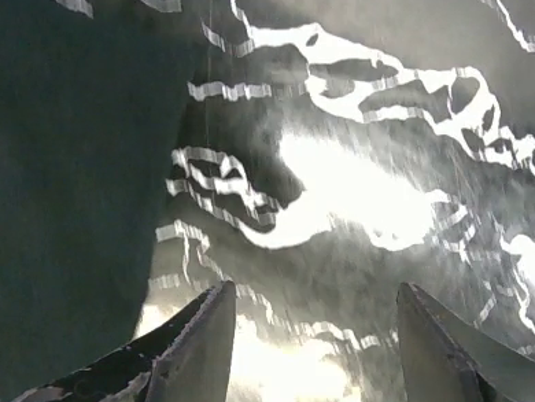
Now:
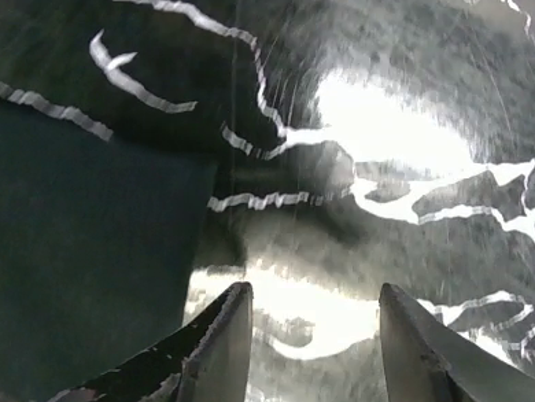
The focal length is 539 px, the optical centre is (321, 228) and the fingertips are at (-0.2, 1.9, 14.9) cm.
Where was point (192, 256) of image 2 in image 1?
[173, 136]
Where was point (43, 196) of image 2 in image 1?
[52, 73]
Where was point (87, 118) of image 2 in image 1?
[92, 8]
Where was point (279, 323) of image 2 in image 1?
[249, 209]
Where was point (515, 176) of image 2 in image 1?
[440, 86]
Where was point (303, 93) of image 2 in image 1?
[267, 3]
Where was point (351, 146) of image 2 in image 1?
[306, 49]
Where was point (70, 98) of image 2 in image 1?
out of view
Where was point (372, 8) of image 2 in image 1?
out of view
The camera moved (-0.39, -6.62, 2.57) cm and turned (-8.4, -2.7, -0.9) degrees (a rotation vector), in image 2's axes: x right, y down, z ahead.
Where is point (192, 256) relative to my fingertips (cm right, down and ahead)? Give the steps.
Match in image 1: (173, 136)
Lens distortion: small
Corrected for the turn = (173, 136) rotated by (8.4, 2.7, 0.9) degrees = (197, 51)
Disparity in y = 51 - 256 = -205 px
Pixels from centre = 51 - 228 = -177 px
Depth = (focal length · move down - pixels from centre · move ahead) / disparity = (539 · (-6.62) - (-177) · 2.57) / (-205) = (-3568.18 - (-454.89)) / (-205) = -3113.29 / (-205) = 15.2 cm
Right of the camera = (x - centre x) · depth / focal length = (192 - 321) · 15.2 / 539 = -3.6 cm
Down from the camera = (y - centre y) · depth / focal length = (256 - 228) · 15.2 / 539 = 0.8 cm
From the fingertips = (right, down, depth) - fingertips = (-3.6, 0.8, 15.2) - (-0.2, 1.9, 14.9) = (-3.4, -1.1, 0.3) cm
Would the fingertips close on that exact spot? maybe
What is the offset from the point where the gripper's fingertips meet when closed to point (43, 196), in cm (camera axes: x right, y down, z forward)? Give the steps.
Match in image 1: (52, 73)
Lens distortion: small
Corrected for the turn = (52, 73) rotated by (8.4, 2.7, 0.9) degrees = (72, -17)
Disparity in y = -17 - 196 = -213 px
Pixels from centre = -17 - 228 = -245 px
Depth = (focal length · move down - pixels from centre · move ahead) / disparity = (539 · (-6.62) - (-245) · 2.57) / (-213) = (-3568.18 - (-629.65)) / (-213) = -2938.53 / (-213) = 13.8 cm
Right of the camera = (x - centre x) · depth / focal length = (43 - 321) · 13.8 / 539 = -7.1 cm
Down from the camera = (y - centre y) · depth / focal length = (196 - 228) · 13.8 / 539 = -0.8 cm
From the fingertips = (right, down, depth) - fingertips = (-7.1, -0.8, 13.8) - (-0.2, 1.9, 14.9) = (-6.9, -2.7, -1.1) cm
Would the fingertips close on that exact spot? no
